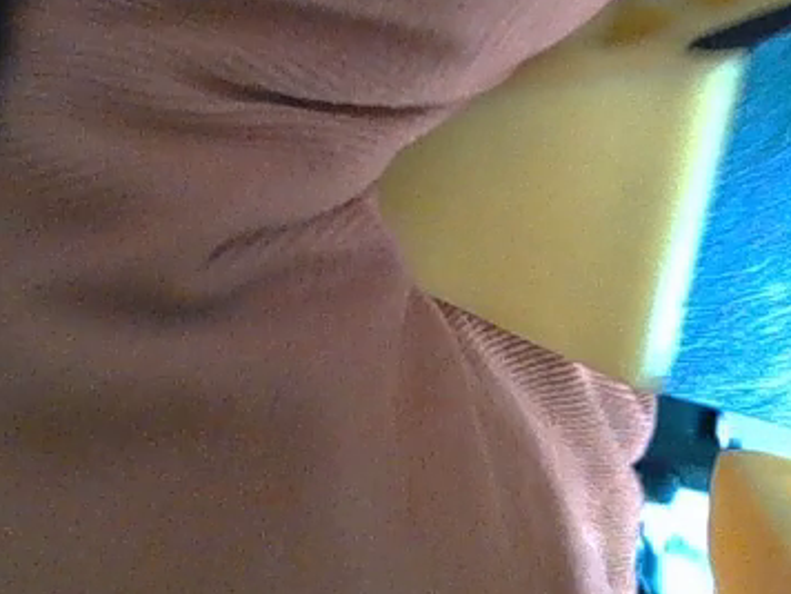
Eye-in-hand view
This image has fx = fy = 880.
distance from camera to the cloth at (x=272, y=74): 66 mm
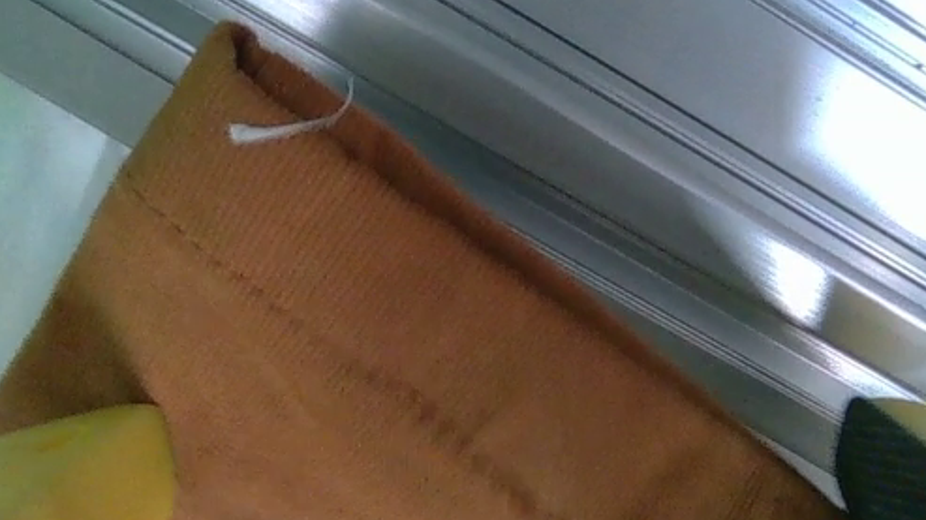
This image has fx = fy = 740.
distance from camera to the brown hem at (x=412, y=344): 84 mm
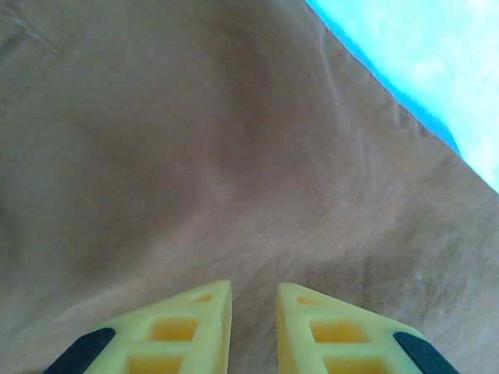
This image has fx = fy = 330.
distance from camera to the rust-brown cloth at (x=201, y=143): 132 mm
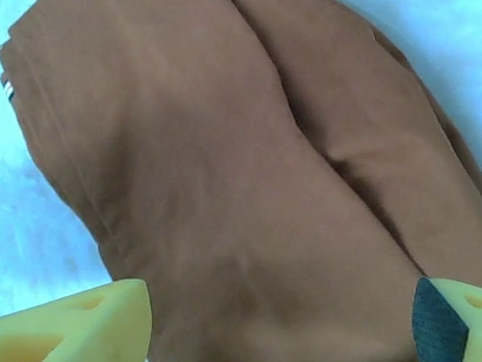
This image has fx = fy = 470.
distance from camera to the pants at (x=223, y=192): 287 mm
